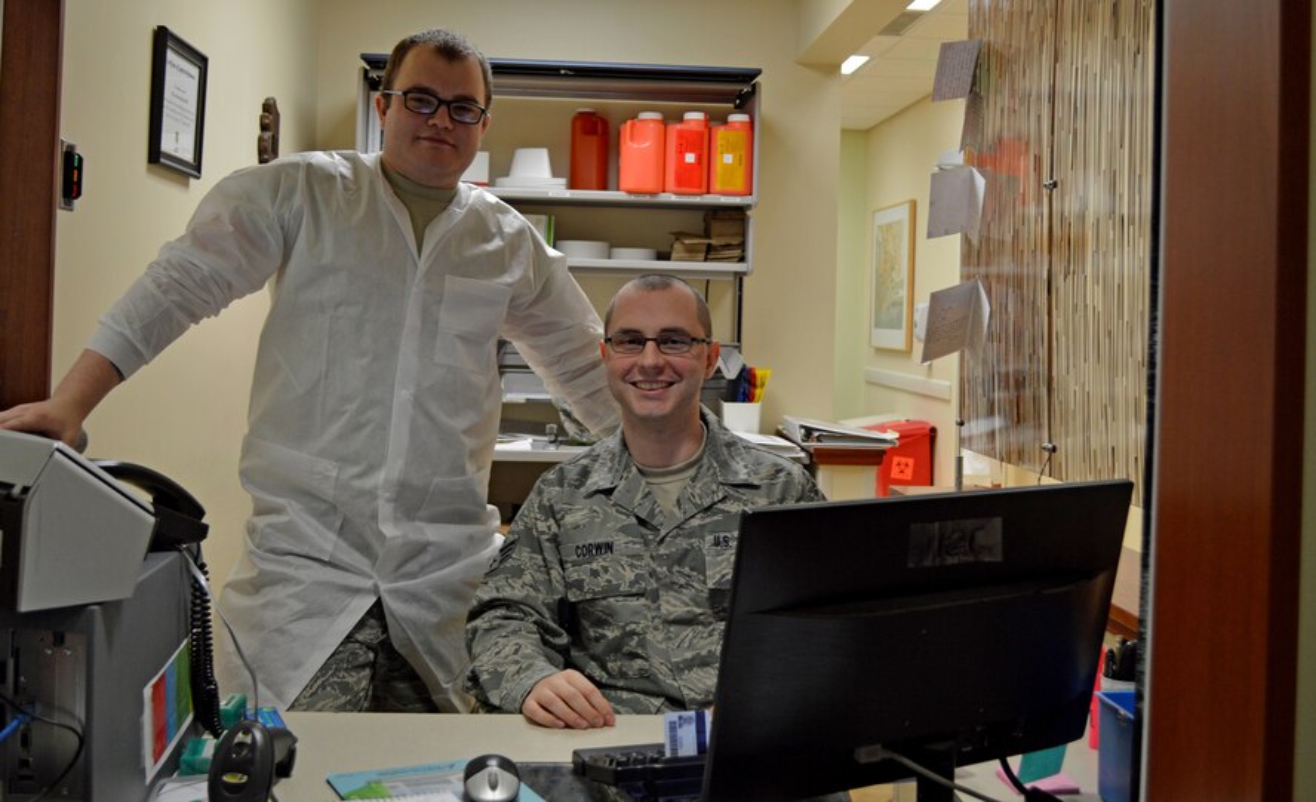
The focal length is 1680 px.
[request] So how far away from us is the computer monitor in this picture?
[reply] About 1.68 metres
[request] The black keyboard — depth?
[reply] About 1.91 metres
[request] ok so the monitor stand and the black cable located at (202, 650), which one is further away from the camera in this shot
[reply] The black cable
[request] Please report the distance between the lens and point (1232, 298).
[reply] About 1.69 metres
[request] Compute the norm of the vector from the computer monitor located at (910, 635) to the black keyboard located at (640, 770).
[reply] About 0.40 metres
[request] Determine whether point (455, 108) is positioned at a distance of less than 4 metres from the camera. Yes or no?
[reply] Yes
